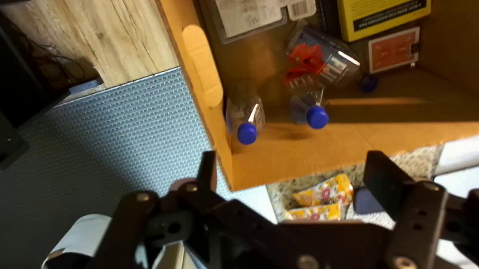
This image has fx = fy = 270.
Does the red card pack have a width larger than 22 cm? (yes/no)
no

